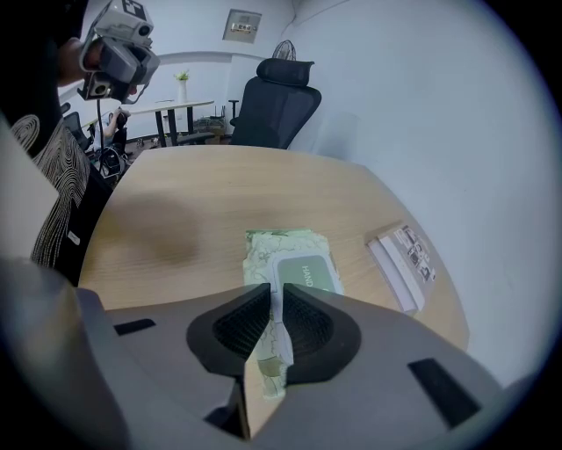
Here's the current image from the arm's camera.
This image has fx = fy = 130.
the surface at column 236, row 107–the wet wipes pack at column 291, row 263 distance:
101.4 inches.
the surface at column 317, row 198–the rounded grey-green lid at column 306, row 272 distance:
9.1 inches.
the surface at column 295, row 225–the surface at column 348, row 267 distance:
4.8 inches.
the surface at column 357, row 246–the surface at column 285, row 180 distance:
8.9 inches.
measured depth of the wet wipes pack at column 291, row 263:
4.7 inches.
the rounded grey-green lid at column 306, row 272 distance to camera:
4.5 inches.
